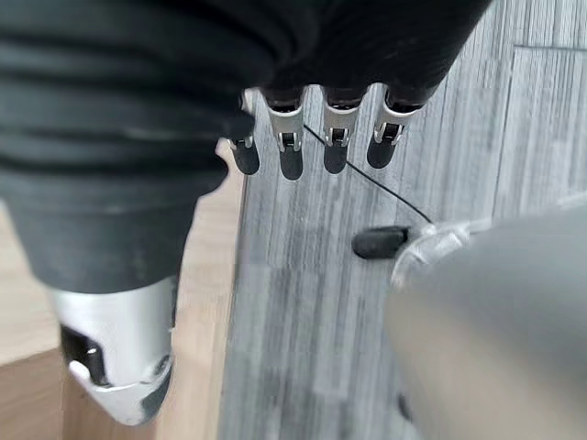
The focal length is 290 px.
> The spot at pixel x=154, y=355 vs the spot at pixel x=293, y=190, which is nearer the lens? Return JSON.
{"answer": "spot at pixel x=154, y=355"}
> The spot at pixel x=569, y=358 vs the spot at pixel x=38, y=316, which is nearer the lens? Return JSON.
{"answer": "spot at pixel x=569, y=358"}
> The spot at pixel x=510, y=379 vs the spot at pixel x=211, y=296, which is nearer the lens? Return JSON.
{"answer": "spot at pixel x=510, y=379"}
> The spot at pixel x=105, y=378 is how far from the camera (cm)? Roughly is fine. Return JSON.
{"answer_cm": 7}
> The spot at pixel x=154, y=355 from the spot at pixel x=38, y=316, distance (cm)? Roughly is fine. Return JSON.
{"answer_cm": 21}
> What is the distance between the spot at pixel x=105, y=378 and the spot at pixel x=293, y=190, measured point to point (cm)? Roughly is fine. Return JSON.
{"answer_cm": 60}
